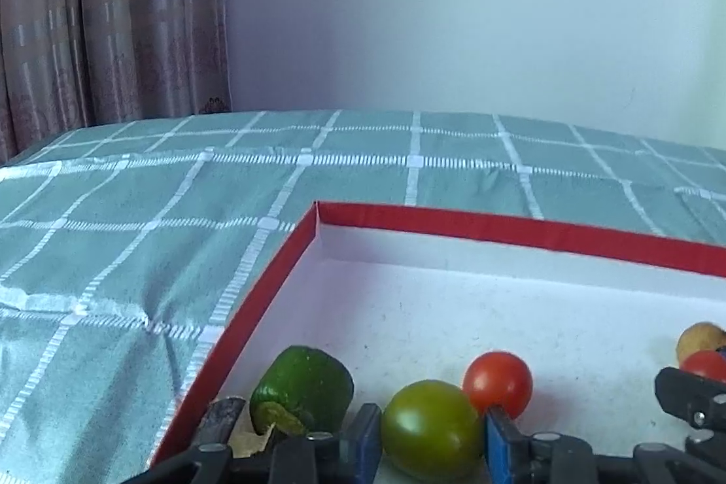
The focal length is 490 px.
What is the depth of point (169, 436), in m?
0.127
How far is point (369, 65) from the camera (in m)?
1.010
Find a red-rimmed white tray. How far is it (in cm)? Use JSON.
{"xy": [407, 293], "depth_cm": 24.4}
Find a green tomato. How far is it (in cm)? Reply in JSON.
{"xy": [428, 426], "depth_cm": 13.7}
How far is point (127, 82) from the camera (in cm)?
74.4
